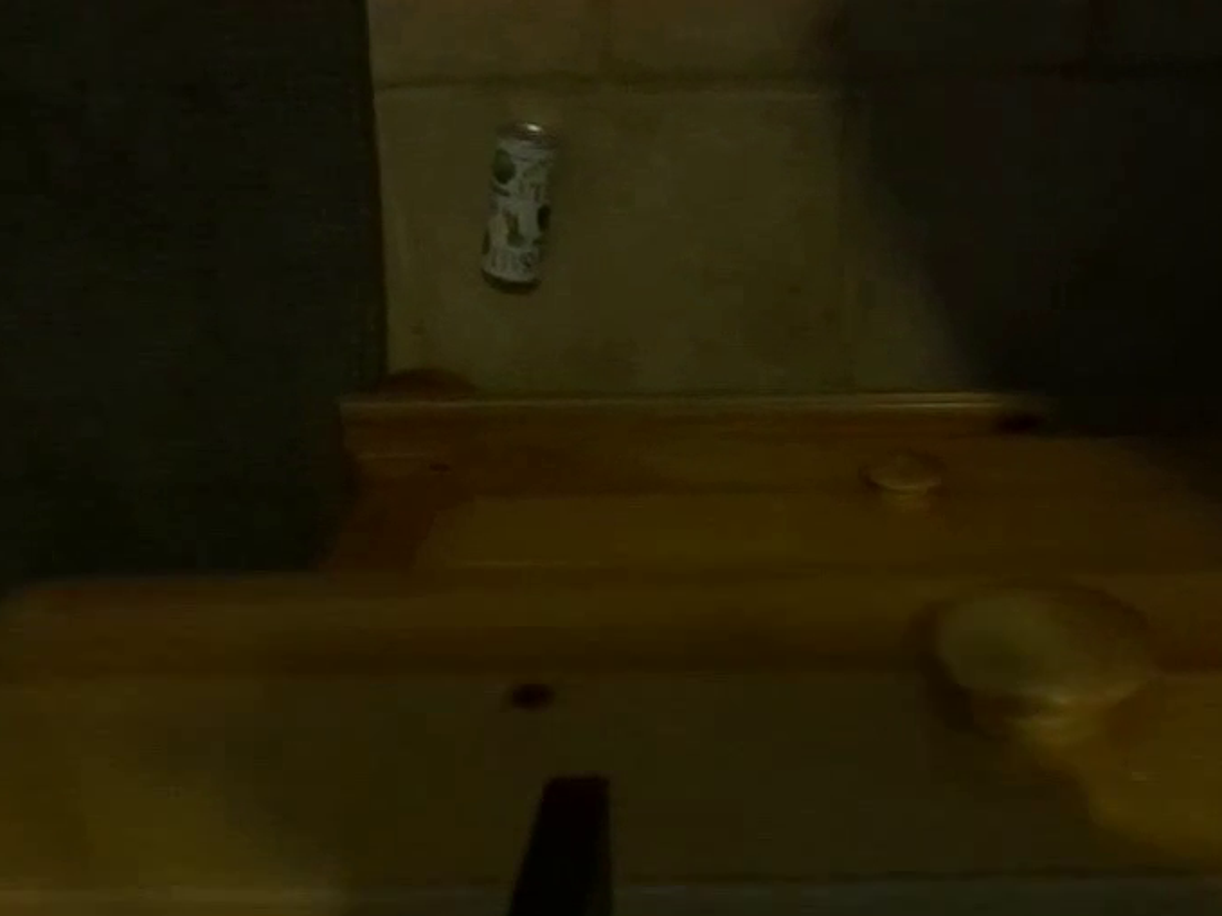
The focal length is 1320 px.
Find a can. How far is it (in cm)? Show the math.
Position in the image: (526, 143)
Edge pixels: (507, 289), (529, 123)
Size in the image = sqrt((529 - 507)^2 + (289 - 123)^2) = 167 px
Actual size: about 10.9 cm
Distance from the camera = focal length * actual size / size in the image = 1320 * 10.9 / 167 = 86.2 cm
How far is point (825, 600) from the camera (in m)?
0.32
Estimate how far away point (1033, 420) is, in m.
0.90
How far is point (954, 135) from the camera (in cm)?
84.5
